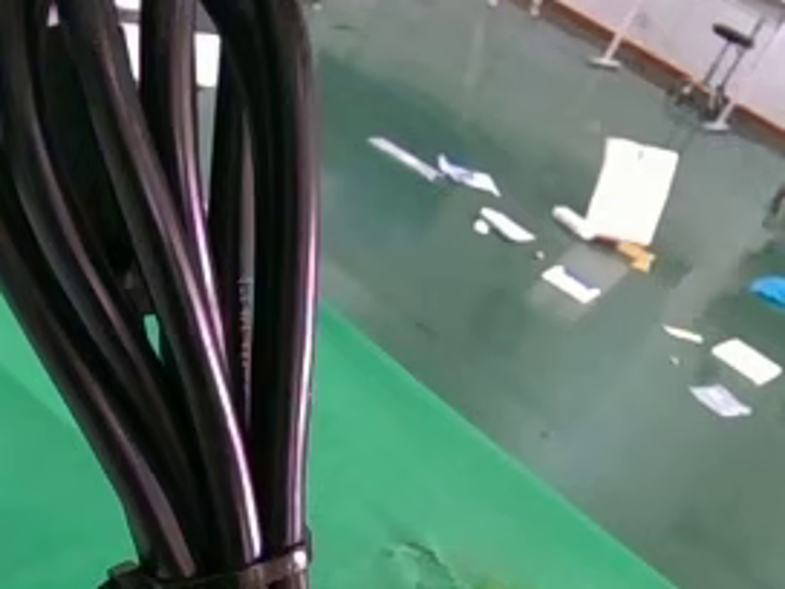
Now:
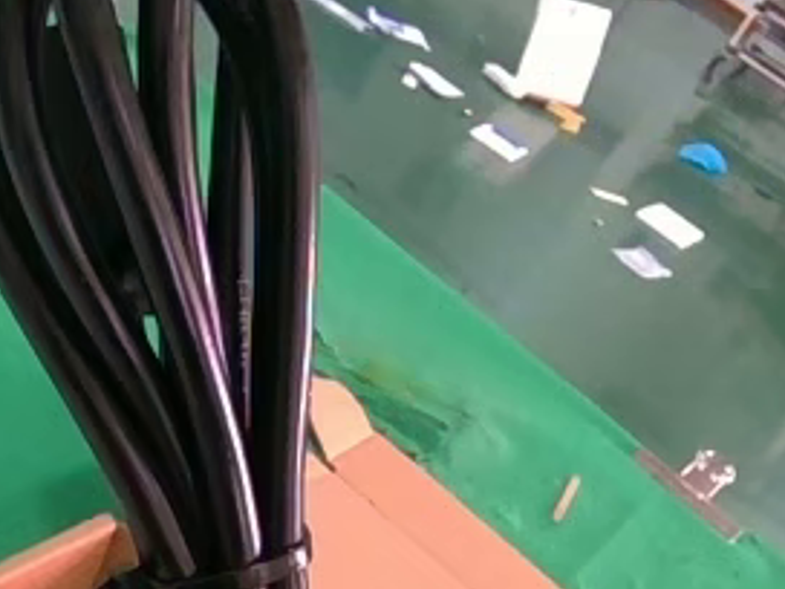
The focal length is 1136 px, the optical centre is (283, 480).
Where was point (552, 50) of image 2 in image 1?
[621, 193]
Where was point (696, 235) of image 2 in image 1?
[773, 370]
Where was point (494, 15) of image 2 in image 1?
[560, 157]
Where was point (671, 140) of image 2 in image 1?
[739, 271]
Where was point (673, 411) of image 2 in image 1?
[752, 545]
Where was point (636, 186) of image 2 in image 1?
[707, 319]
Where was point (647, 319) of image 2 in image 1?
[725, 454]
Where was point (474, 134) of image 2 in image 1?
[546, 276]
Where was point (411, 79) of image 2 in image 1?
[482, 225]
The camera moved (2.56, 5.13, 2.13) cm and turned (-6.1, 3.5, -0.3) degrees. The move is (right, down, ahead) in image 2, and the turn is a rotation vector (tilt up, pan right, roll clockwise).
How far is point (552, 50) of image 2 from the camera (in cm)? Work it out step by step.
In image 1: (621, 193)
Lens distortion: small
Without the rotation = (621, 193) rotated by (6.1, -3.5, 0.3) degrees = (558, 68)
Disparity in y = 68 − 50 = 18 px
Pixels from centre = 68 − 480 = -412 px
Depth = (focal length × move down − pixels from centre × move ahead) ÷ disparity = (1136 × 5.13 − (-412) × 2.13) ÷ 18 = (5827.68 − (-877.56)) ÷ 18 = 6705.24 ÷ 18 = 372.5 cm
